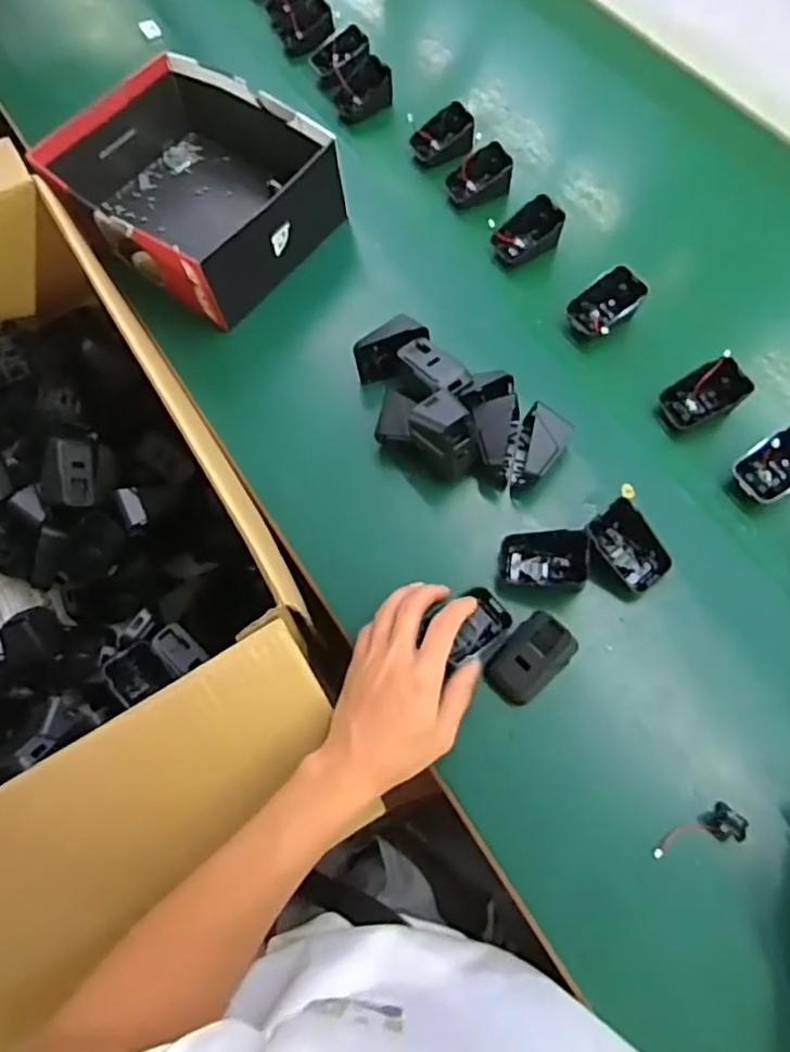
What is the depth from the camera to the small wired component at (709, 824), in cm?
43.7
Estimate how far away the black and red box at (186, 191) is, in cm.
65.7
